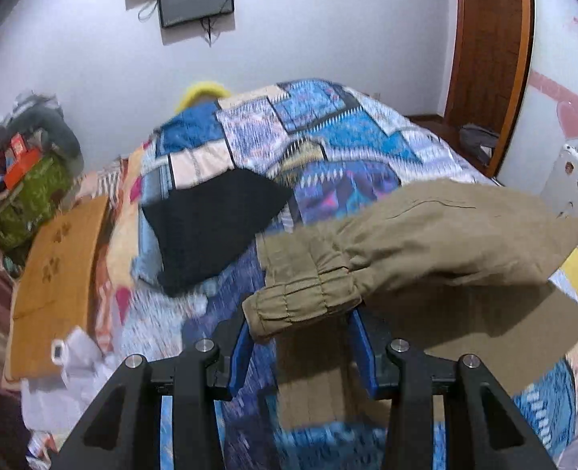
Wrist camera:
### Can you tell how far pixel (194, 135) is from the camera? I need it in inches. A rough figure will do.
~24 in

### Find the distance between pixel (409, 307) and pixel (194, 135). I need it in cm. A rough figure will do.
~65 cm

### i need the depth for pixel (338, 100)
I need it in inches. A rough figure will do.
~26 in

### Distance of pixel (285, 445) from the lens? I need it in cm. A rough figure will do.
~12 cm

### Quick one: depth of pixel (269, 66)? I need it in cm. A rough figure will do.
~126 cm

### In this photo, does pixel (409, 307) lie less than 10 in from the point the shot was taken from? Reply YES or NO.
YES

